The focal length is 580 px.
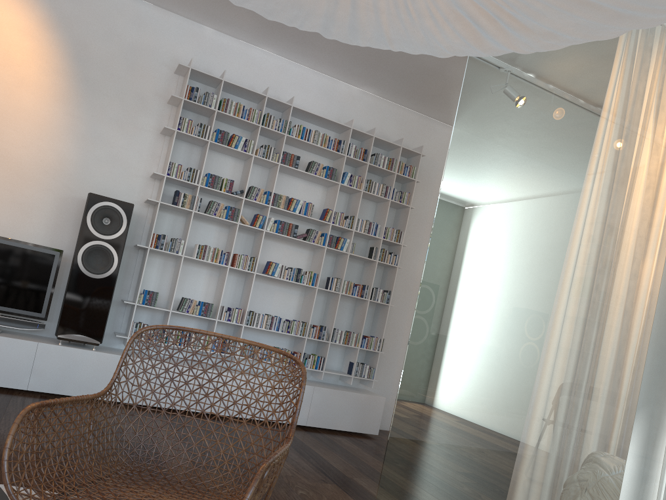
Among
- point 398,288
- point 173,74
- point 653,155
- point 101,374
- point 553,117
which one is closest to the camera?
point 653,155

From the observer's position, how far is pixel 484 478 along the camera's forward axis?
6.30 ft

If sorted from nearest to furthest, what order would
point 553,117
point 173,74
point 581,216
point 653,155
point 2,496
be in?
point 2,496
point 653,155
point 581,216
point 553,117
point 173,74

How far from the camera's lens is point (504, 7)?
104 centimetres

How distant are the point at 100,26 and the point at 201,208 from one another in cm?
140

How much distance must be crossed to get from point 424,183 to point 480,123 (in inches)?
108

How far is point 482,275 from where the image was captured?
2.21 metres

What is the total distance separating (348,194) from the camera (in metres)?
4.91

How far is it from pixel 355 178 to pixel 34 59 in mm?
2397

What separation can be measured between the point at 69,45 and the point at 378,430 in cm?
360

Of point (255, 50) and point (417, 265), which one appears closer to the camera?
point (255, 50)

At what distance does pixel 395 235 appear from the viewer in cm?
484

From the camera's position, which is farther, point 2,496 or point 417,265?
point 417,265

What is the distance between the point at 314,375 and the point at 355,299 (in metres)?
0.74

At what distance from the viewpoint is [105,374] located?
376 centimetres

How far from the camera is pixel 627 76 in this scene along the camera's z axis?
1832 millimetres

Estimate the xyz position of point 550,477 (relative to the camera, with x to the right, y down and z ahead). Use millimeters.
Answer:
(647, 677, 1683)

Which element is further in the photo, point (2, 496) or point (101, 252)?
point (101, 252)

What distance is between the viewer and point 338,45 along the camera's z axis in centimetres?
429

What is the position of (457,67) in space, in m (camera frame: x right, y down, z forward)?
(0.88, -1.29, 4.23)

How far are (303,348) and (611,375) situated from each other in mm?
3080

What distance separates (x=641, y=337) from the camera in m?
1.54

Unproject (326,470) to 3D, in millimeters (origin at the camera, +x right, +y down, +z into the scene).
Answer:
(-38, 1266, 3248)
